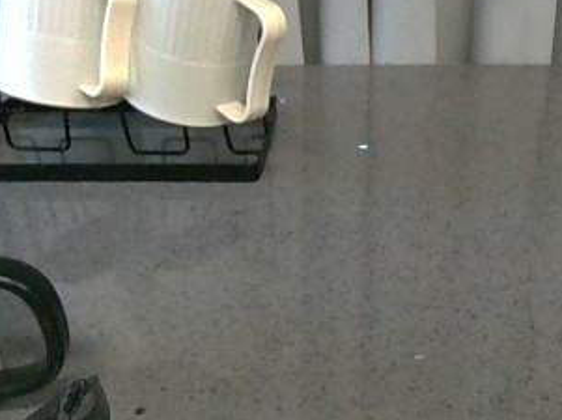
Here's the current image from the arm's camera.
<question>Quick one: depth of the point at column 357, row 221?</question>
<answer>17.8 inches</answer>
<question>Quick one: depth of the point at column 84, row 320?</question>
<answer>14.9 inches</answer>
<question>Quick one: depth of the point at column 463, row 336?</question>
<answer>13.8 inches</answer>
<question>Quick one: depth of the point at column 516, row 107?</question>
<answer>23.8 inches</answer>
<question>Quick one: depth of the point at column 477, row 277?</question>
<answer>15.5 inches</answer>
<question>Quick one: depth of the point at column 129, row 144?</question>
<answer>21.8 inches</answer>
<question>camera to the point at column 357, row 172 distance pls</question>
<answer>20.1 inches</answer>
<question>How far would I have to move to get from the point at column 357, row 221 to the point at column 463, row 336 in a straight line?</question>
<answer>4.8 inches</answer>
